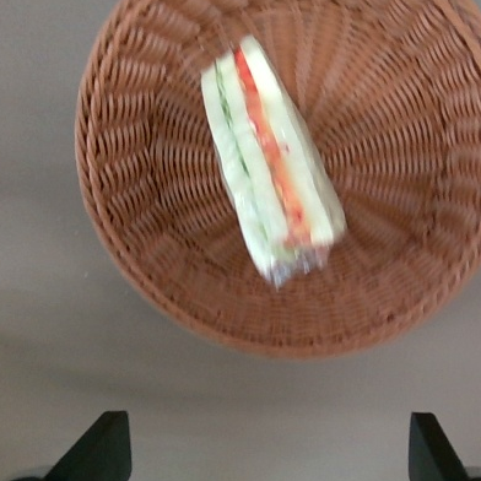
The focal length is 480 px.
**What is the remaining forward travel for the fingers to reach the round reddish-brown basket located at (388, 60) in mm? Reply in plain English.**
193 millimeters or so.

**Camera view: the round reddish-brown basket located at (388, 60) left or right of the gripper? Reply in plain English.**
The answer is right.

